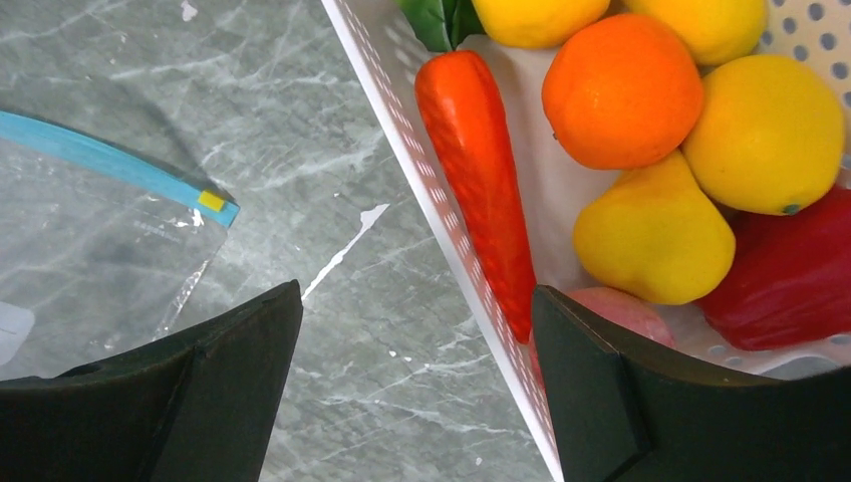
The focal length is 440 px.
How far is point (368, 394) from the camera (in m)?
0.294
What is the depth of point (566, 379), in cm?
10.9
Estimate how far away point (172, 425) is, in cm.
7.6
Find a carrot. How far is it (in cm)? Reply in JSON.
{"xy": [459, 100], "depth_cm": 22.3}
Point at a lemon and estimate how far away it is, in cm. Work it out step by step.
Pixel: (764, 145)
Edge pixels: (743, 210), (792, 59)
Span in pixels = sqrt((792 - 743)**2 + (210 - 59)**2) = 159 px
Actual span ~ 7.3 cm
Distance = focal length * actual span / span in pixels = 440 * 7.3 / 159 = 20.2 cm
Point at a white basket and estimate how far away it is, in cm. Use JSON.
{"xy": [808, 34], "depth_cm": 20.8}
